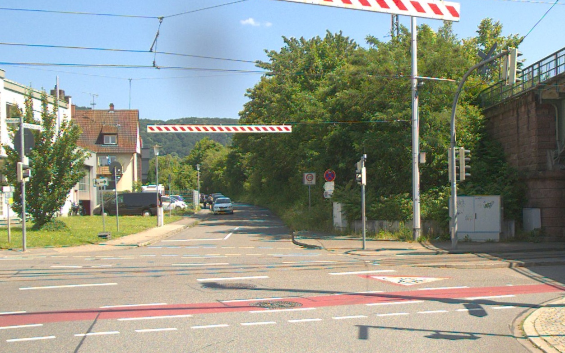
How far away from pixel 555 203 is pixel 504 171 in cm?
259

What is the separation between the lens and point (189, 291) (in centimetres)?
1317

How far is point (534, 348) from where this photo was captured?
26.7 ft

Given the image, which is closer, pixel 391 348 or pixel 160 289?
pixel 391 348

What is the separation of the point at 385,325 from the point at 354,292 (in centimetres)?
327

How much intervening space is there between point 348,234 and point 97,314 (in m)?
21.7

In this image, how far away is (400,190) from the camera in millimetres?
32338

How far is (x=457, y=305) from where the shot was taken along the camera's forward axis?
1163 cm

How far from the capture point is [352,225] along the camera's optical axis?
106 ft

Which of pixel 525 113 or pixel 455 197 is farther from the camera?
pixel 525 113

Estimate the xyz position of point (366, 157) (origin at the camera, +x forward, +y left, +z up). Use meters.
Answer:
(33.54, -3.86, 0.84)

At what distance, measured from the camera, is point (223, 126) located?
91.4 ft

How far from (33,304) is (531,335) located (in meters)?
7.65

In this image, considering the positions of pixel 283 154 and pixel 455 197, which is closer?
pixel 455 197

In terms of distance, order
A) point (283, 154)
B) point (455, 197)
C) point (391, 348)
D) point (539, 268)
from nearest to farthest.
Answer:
1. point (391, 348)
2. point (539, 268)
3. point (455, 197)
4. point (283, 154)

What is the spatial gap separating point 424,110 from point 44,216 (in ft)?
56.1

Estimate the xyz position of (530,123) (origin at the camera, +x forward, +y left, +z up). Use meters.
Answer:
(29.30, -10.13, 2.09)

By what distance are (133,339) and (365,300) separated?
4.82 m

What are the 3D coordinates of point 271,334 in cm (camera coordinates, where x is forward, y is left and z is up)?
(900, 13, -186)

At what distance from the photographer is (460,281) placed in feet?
48.8

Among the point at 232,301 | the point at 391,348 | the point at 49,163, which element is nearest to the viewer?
the point at 391,348

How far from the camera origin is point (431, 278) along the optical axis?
1518 centimetres

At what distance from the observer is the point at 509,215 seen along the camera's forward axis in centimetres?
2850
